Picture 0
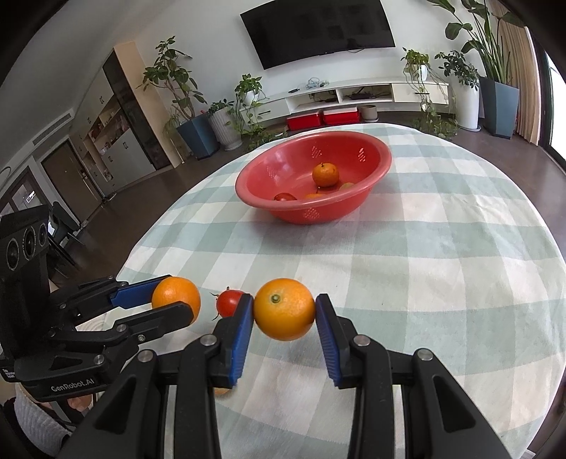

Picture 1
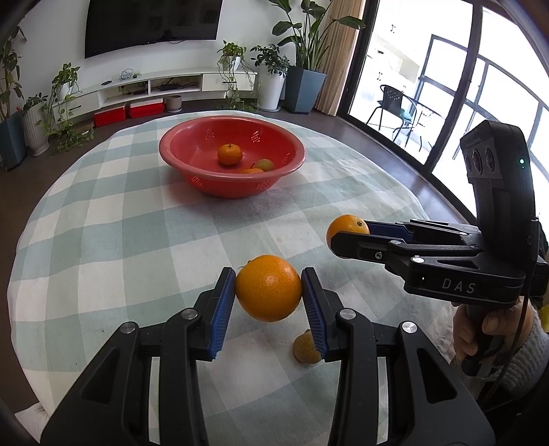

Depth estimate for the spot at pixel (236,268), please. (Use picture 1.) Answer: The spot at pixel (236,268) sits about 195mm away.
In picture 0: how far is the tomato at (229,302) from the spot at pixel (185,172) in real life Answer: approx 2639mm
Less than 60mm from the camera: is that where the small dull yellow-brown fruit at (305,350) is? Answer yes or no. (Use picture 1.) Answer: no
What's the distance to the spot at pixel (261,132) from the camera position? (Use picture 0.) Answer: Its depth is about 1968mm.
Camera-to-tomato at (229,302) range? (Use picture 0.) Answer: Looks like 175mm.
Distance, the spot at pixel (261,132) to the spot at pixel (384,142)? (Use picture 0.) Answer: Somewhere around 1917mm.
